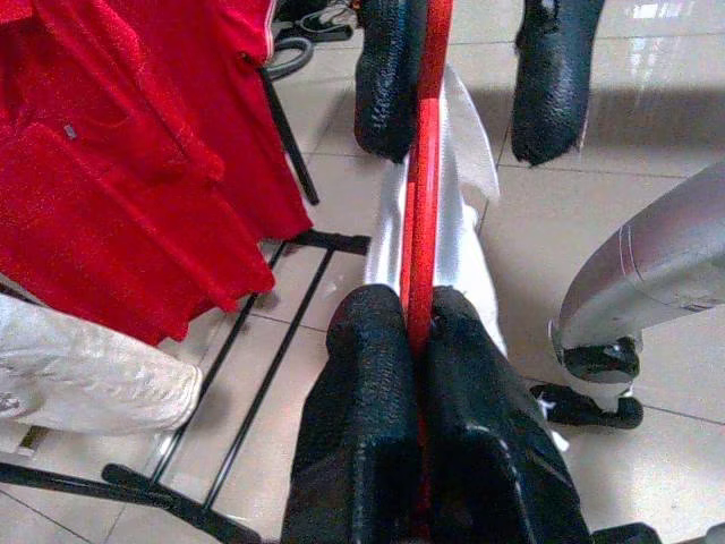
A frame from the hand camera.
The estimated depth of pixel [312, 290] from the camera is 1085 millimeters.
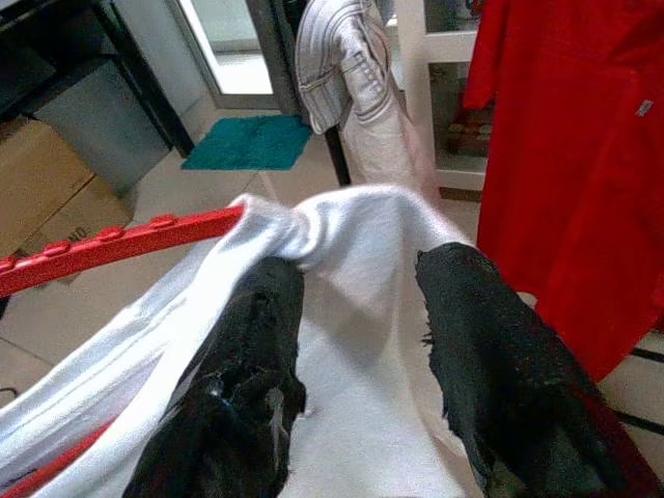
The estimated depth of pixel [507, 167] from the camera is 558 millimeters.
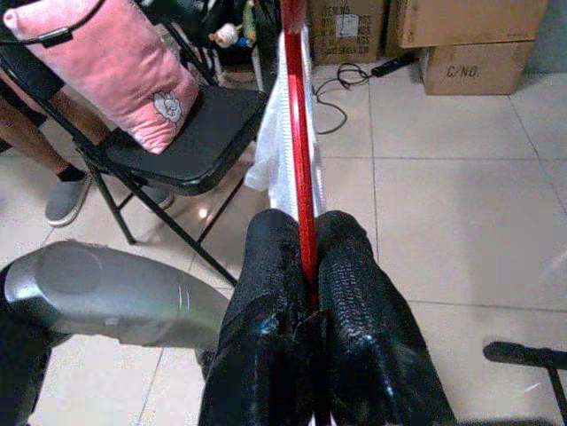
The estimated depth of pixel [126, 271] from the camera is 358 millimeters.
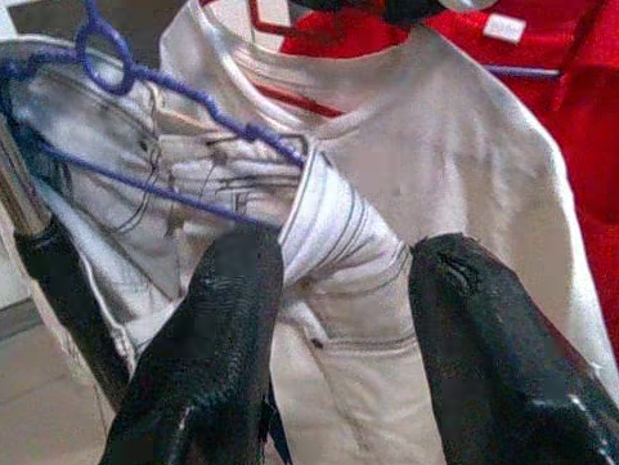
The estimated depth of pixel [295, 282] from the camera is 275 millimeters.
